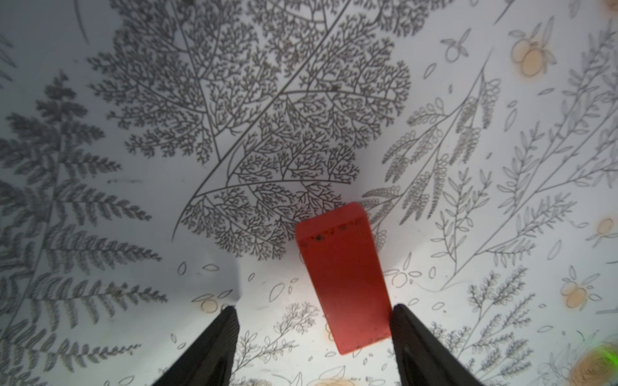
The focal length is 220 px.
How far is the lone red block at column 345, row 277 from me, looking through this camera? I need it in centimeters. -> 9
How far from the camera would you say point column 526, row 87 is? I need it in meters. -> 0.09
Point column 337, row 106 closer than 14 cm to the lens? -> yes
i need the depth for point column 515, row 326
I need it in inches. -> 5
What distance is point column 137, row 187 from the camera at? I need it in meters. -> 0.09
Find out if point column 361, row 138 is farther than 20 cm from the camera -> no
